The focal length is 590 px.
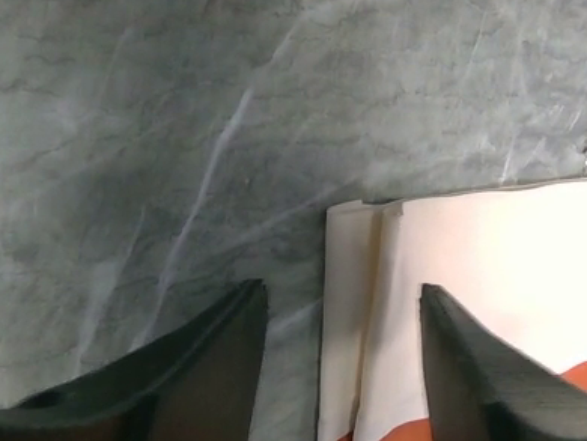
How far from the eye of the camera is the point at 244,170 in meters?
0.143

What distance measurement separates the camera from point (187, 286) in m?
0.147

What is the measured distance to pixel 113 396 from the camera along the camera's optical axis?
0.261 ft

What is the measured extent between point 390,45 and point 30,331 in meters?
0.107

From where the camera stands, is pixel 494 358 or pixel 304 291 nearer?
pixel 494 358

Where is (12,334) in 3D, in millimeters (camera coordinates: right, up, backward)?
(-60, -25, -135)

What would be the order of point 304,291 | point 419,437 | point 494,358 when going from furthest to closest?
1. point 419,437
2. point 304,291
3. point 494,358

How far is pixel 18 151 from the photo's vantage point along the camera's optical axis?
0.403 feet

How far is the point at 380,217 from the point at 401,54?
44 mm

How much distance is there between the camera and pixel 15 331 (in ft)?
0.442

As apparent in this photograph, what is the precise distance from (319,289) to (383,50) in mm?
66

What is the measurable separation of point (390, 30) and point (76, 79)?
73mm

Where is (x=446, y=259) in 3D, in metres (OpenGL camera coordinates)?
(0.047, -0.012, -0.177)

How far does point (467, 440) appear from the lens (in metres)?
0.071

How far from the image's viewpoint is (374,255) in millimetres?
166

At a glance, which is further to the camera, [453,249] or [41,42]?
[453,249]

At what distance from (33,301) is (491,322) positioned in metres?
0.139

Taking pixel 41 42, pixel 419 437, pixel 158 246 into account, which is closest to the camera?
pixel 41 42

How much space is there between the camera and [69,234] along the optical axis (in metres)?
0.132

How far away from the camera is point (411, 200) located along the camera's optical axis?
0.165m

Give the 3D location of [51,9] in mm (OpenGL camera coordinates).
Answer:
(-45, 40, -117)

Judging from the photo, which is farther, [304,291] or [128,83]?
[304,291]

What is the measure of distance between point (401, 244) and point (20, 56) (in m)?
0.104
